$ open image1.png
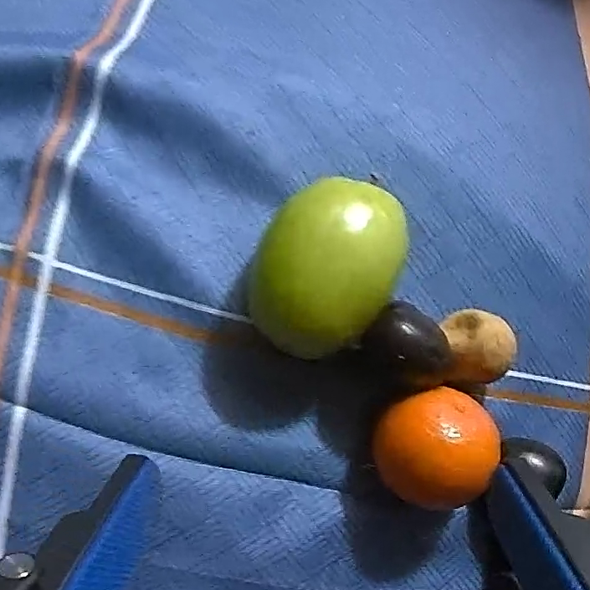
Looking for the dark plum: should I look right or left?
Right.
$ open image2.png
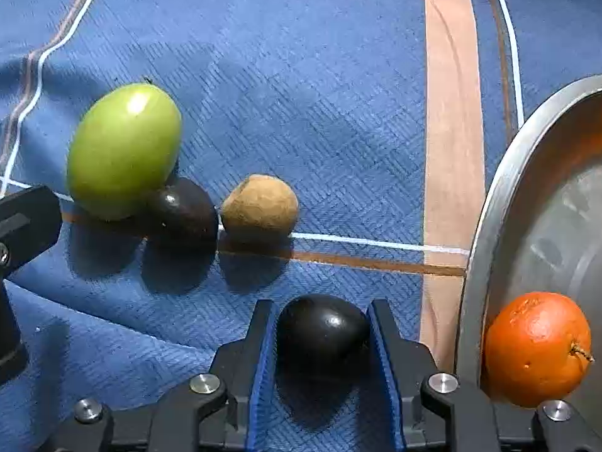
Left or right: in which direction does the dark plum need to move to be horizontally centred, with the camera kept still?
Right.
